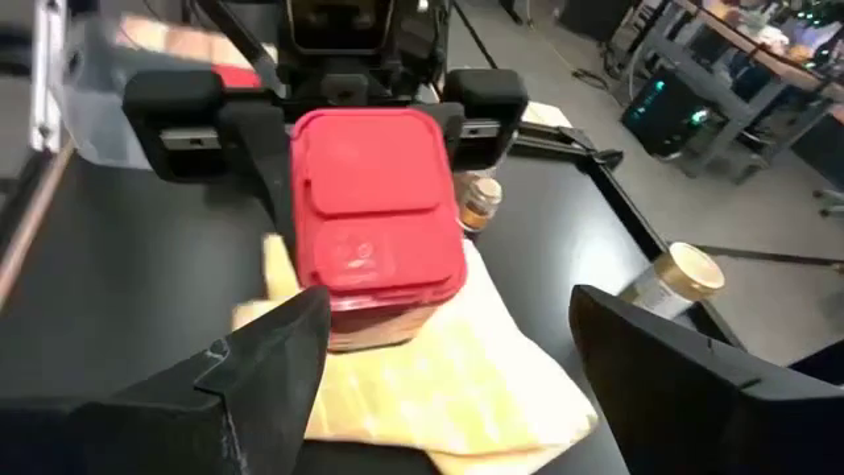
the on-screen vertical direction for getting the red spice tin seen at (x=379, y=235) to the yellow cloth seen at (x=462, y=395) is down
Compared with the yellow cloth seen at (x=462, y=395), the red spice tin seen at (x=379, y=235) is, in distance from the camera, closer.
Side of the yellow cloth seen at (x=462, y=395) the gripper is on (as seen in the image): left
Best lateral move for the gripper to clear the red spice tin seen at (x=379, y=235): right.
